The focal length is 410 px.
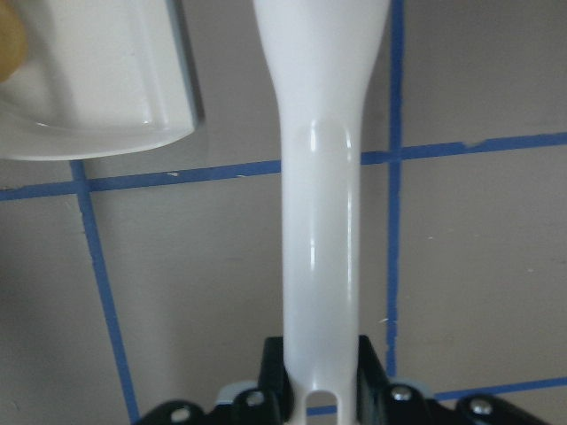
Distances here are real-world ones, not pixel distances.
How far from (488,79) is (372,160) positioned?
0.103 meters

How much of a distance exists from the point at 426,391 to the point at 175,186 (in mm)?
300

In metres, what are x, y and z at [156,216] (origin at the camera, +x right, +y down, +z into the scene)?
(-0.101, 0.002, 0.322)

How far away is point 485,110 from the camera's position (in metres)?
0.312

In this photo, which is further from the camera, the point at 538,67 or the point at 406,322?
the point at 406,322

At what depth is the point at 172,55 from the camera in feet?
0.935

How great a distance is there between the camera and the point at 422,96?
1.003 ft

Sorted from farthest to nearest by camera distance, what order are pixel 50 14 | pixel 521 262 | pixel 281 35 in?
pixel 521 262 → pixel 50 14 → pixel 281 35

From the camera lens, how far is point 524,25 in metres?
0.295

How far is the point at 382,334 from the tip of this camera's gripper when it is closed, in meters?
0.227

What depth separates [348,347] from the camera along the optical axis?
5.11 inches

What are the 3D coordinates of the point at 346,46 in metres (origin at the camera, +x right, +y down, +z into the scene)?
(0.017, -0.047, 0.115)

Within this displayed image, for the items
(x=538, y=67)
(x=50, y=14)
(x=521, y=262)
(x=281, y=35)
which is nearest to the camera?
(x=281, y=35)

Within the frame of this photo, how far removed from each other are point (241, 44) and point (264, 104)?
0.143 ft

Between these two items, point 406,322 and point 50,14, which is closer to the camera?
point 50,14

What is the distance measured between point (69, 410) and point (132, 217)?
20.1 centimetres

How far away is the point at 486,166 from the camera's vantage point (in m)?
0.326

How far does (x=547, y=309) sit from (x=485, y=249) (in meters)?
0.091

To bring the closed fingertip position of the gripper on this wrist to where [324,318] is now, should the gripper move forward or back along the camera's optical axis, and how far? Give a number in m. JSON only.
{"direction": "back", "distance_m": 0.033}

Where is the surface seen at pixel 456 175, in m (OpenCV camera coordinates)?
(0.137, -0.030, 0.327)

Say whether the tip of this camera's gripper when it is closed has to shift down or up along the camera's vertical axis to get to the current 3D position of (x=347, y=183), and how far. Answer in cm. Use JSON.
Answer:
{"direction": "up", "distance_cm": 6.7}

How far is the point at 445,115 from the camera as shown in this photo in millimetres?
311

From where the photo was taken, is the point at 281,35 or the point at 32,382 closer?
the point at 281,35

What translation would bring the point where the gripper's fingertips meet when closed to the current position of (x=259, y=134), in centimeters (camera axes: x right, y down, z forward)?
(-3.1, -11.7, 14.7)

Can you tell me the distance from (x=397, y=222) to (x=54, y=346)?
31.0 centimetres

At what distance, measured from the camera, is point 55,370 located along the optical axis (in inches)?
14.19

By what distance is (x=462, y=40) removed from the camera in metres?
0.295
